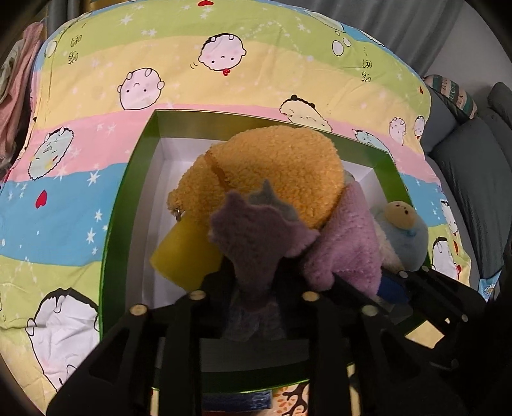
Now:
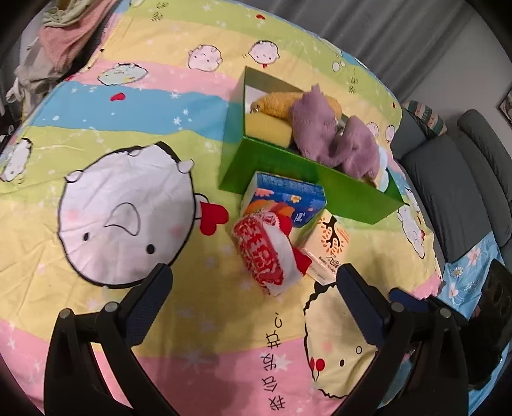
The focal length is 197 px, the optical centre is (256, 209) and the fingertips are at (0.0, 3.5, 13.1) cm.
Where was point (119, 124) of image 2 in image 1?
[43, 252]
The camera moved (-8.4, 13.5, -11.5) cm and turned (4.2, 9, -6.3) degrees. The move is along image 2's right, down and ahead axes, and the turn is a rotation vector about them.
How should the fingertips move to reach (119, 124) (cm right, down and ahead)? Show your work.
In image 1: (43, 252)
Lens distortion: too large to triangulate
Depth by eye: about 18.7 cm
Right of the camera: about -17.4 cm
Down from the camera: about -10.8 cm
Offset = (right, down, depth) - fingertips = (-17.4, -10.8, 18.7) - (0.0, 3.5, 13.1) = (-17.4, -14.3, 5.6) cm
Is that point where the fingertips would close? no
